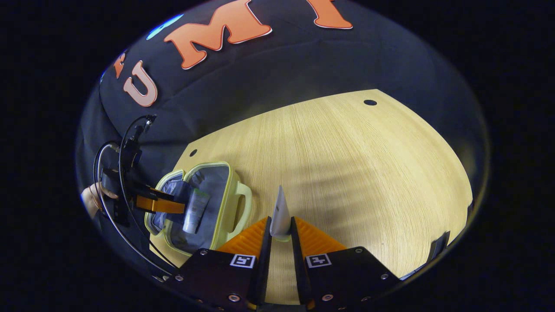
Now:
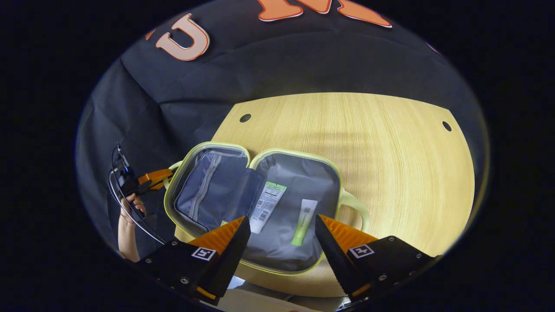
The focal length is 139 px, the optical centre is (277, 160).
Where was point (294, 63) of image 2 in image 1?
[213, 100]
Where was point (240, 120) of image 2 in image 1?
[190, 155]
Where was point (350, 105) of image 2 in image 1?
[265, 121]
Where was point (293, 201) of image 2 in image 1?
[214, 202]
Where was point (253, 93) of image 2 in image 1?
[196, 131]
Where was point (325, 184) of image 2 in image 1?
hidden
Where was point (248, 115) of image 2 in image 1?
[195, 150]
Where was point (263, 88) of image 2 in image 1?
[201, 125]
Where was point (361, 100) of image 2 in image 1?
[276, 113]
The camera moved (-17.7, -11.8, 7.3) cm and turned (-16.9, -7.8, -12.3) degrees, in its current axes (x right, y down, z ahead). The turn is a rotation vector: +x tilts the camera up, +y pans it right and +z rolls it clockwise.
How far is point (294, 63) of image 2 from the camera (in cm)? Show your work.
In image 1: (213, 100)
Lens distortion: too large to triangulate
Estimated depth ≈ 33.2 cm
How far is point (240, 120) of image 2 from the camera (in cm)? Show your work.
In image 1: (190, 155)
Lens distortion: too large to triangulate
Estimated depth ≈ 56.4 cm
